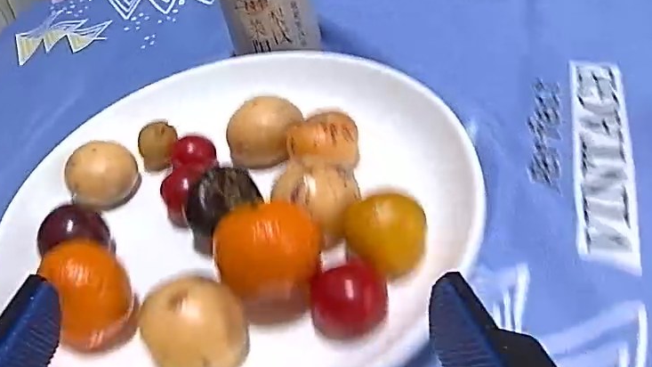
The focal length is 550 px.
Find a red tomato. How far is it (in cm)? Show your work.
Position in the image: (344, 297)
Edges: (310, 299), (387, 299)
Span in the image = 387 - 310 = 77 px
Physical span ≈ 3.1 cm
Depth = focal length · physical span / span in the image = 550 · 3.1 / 77 = 22.1 cm
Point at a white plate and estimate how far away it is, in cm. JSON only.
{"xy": [414, 143], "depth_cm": 28.3}
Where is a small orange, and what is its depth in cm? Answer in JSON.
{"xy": [88, 276], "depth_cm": 22.5}
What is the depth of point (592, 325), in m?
0.189
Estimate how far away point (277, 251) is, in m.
0.211
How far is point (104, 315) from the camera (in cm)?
22.5
